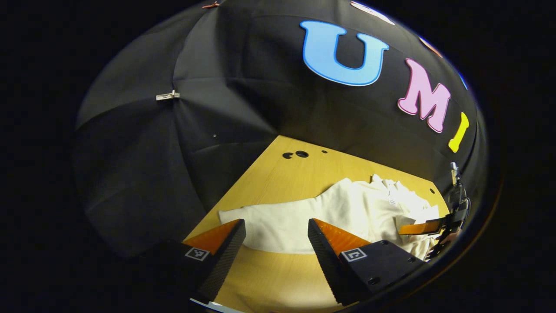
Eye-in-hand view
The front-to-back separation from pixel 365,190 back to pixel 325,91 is 7.1 centimeters.
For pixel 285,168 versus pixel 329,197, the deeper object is pixel 285,168.
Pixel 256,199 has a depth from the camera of 33.5 centimeters.
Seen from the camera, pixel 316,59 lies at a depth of 34.1 centimeters.
